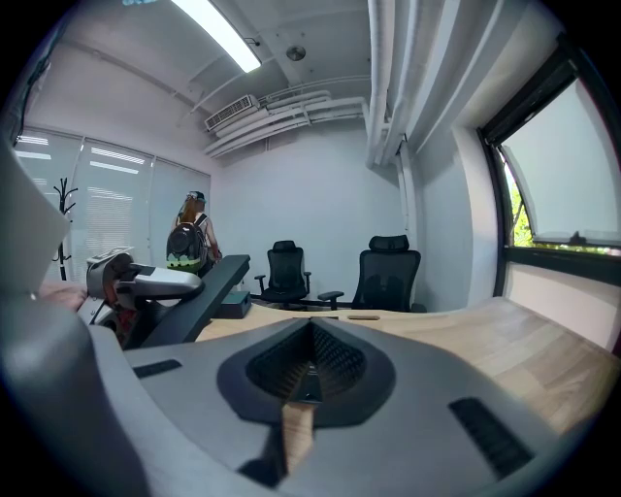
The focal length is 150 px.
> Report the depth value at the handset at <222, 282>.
15.7 cm
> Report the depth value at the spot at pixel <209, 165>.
217.8 cm
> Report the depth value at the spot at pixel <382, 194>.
167.6 cm
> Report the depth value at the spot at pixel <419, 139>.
103.8 cm
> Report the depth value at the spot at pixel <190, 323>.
10.2 cm
